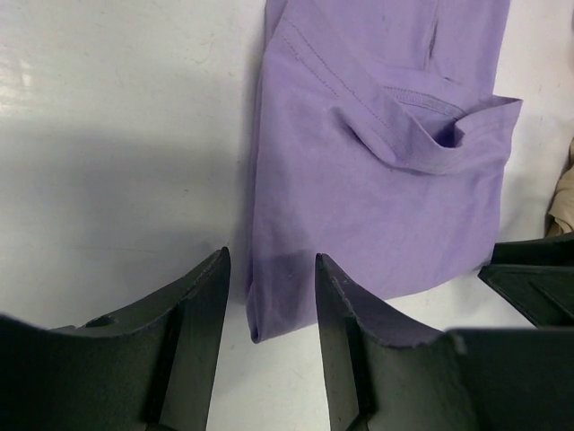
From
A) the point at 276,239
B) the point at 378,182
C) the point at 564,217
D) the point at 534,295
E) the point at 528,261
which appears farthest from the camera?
the point at 564,217

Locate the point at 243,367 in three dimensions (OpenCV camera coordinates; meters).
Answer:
(-0.023, 0.081, 0.189)

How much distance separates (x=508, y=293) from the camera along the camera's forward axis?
282 millimetres

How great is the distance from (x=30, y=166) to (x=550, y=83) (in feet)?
1.65

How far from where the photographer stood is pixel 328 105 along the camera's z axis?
0.561 feet

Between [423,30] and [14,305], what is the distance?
26.3 cm

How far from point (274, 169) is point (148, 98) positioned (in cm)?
5.9

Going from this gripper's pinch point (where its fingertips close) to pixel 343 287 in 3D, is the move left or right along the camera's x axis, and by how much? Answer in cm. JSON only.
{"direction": "right", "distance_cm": 2.2}

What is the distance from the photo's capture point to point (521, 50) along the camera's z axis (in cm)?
33.9

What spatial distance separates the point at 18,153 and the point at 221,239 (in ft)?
0.28

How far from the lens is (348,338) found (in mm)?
71

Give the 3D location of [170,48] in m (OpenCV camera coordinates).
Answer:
(-0.046, -0.067, 0.138)

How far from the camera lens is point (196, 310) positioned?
96 millimetres

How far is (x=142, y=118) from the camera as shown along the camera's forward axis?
13.6 centimetres

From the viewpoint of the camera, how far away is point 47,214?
12.2 cm

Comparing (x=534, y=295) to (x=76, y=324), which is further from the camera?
(x=534, y=295)

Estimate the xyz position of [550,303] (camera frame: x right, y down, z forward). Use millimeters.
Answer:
(208, 68, 273)

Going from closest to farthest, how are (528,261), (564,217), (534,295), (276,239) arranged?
(276,239) → (534,295) → (528,261) → (564,217)

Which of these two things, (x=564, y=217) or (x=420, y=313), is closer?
(x=420, y=313)

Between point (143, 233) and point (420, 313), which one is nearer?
point (143, 233)

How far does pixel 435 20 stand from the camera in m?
0.23

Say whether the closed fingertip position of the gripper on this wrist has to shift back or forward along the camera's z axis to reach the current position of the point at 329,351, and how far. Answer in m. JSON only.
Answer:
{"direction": "back", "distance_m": 0.049}

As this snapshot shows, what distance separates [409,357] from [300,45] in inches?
5.86

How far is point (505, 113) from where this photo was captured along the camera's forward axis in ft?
0.90

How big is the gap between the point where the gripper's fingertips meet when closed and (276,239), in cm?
1.6

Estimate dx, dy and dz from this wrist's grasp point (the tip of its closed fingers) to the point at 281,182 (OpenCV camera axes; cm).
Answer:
(0.4, -3.4, 1.2)
